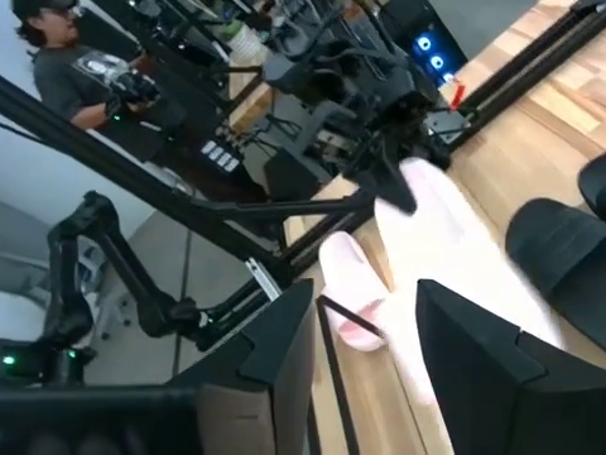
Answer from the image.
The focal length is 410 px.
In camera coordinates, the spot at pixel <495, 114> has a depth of 66.2 cm.
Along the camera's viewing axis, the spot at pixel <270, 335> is 7.3 cm out.
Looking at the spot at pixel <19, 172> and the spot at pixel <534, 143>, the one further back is the spot at pixel <19, 172>.
